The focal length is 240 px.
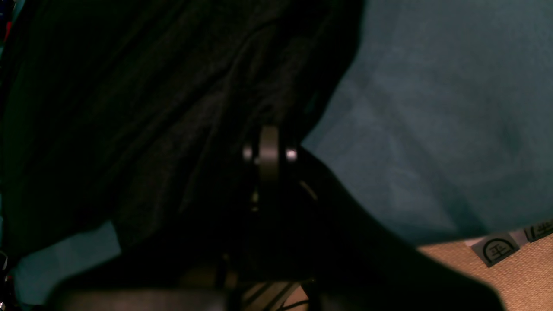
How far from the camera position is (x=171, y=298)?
36 millimetres

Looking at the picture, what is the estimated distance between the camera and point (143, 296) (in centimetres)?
3.6
